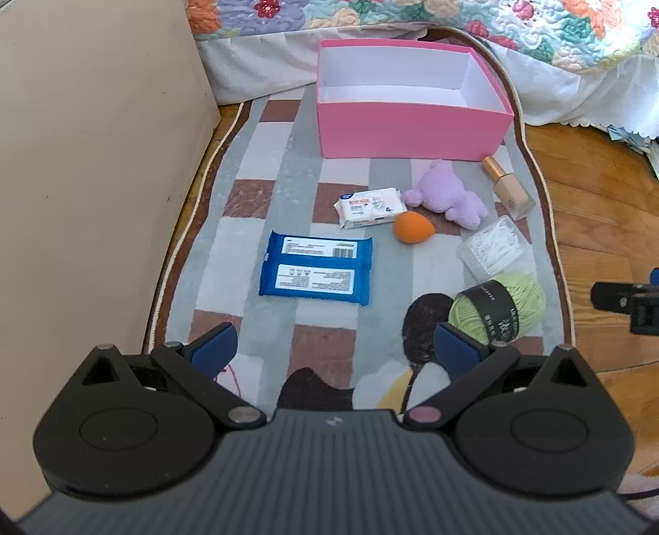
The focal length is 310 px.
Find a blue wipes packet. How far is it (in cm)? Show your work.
Location: (300, 266)
Opposite edges: (262, 264), (369, 272)
Size in pixels = sqrt((369 - 262)^2 + (272 - 264)^2) = 107 px
True size: about 12.5 cm
Depth = focal length * true size / size in pixels = 310 * 12.5 / 107 = 36.2 cm
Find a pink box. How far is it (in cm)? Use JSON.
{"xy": [440, 116], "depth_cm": 36.0}
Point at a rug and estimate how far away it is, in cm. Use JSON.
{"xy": [305, 353], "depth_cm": 32.5}
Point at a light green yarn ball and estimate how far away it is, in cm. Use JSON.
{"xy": [525, 290], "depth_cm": 27.3}
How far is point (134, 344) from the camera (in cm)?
31.2
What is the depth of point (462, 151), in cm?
42.1
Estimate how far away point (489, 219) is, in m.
0.40
